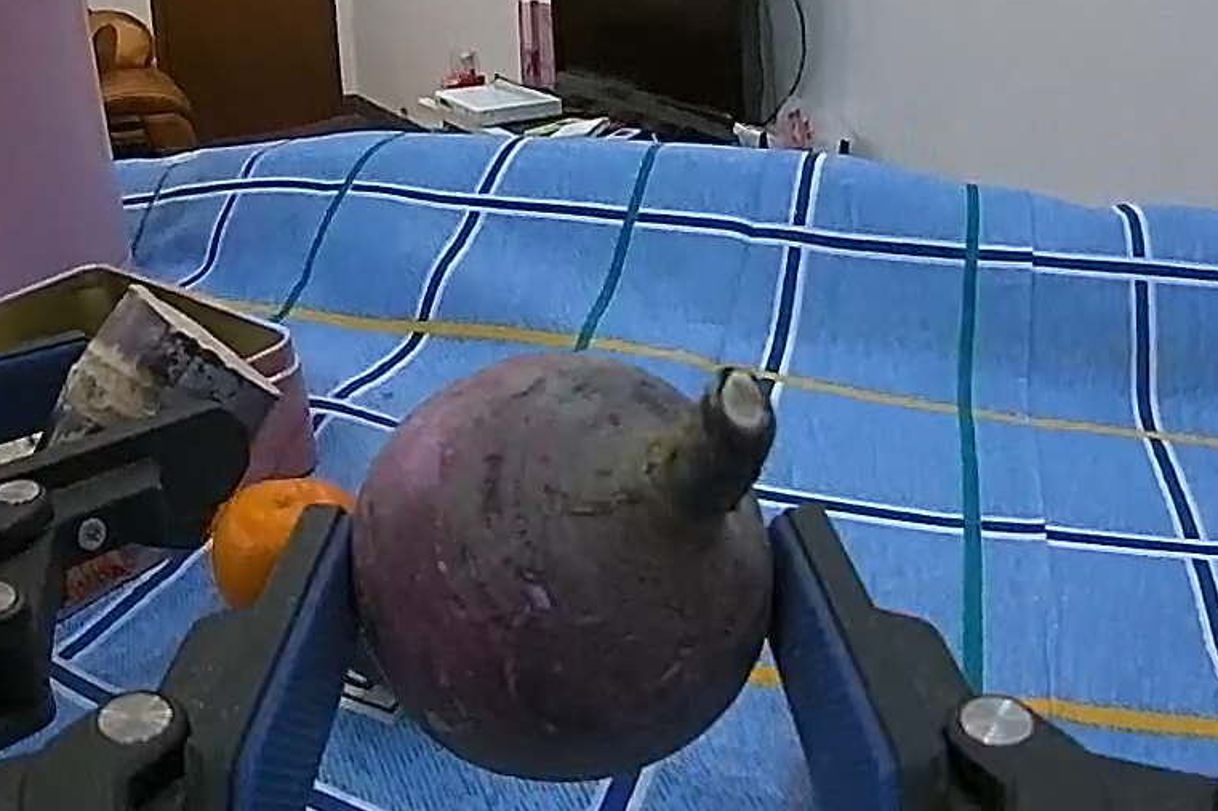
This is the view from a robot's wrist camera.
I need the width of the round purple fruit.
Approx. 46 mm
